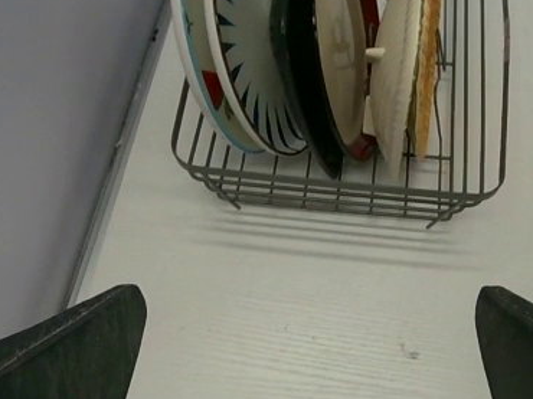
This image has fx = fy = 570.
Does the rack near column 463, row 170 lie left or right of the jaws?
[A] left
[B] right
B
